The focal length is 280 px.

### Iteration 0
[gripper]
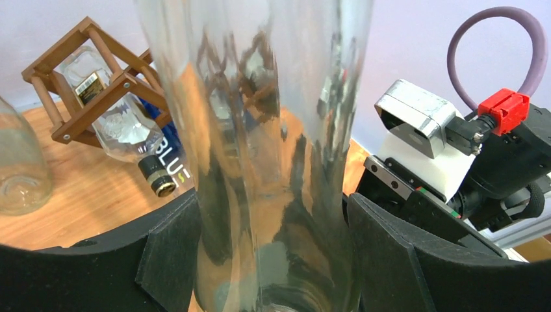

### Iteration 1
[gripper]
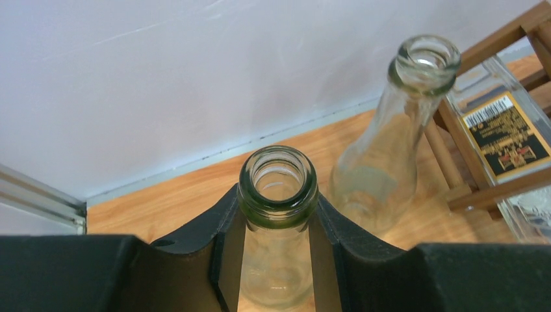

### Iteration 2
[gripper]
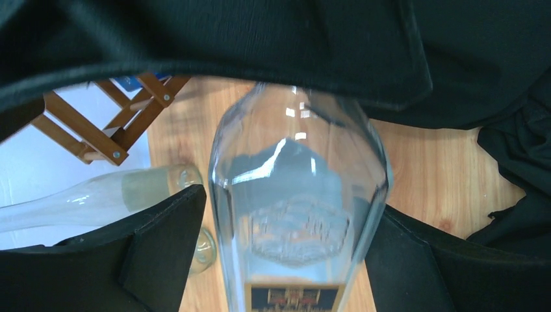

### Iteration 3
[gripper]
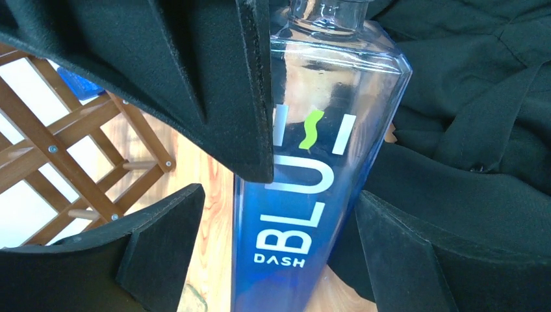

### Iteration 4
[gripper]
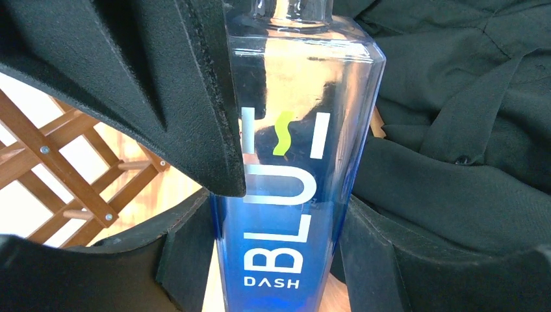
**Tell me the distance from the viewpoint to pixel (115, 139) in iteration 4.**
about 51.4 cm

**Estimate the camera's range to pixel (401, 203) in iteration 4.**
about 20.5 cm

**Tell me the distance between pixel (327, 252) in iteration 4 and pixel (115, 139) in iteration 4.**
about 51.1 cm

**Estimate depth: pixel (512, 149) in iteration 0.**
about 19.6 cm

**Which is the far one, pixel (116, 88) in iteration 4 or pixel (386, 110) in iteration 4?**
pixel (386, 110) in iteration 4

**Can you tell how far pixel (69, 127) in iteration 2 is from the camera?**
about 31.2 cm

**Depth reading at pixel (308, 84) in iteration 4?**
about 8.3 cm

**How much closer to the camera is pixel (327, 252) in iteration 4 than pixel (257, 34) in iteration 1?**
19.1 cm

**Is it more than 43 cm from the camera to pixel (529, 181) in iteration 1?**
no

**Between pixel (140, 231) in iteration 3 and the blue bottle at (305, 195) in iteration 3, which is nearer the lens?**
pixel (140, 231) in iteration 3

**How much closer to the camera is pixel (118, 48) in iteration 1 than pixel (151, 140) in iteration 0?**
12.4 cm

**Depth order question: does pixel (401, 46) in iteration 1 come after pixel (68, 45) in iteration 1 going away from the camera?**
no

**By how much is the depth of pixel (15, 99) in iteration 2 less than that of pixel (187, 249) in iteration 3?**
7.0 cm

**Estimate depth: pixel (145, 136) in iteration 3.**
about 38.9 cm

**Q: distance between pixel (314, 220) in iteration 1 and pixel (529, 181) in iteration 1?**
about 19.6 cm

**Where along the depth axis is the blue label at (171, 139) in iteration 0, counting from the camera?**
about 48.9 cm

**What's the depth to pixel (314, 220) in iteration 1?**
about 11.1 cm

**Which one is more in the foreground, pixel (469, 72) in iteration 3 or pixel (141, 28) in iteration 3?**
pixel (141, 28) in iteration 3

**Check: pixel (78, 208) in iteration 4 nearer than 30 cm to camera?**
no

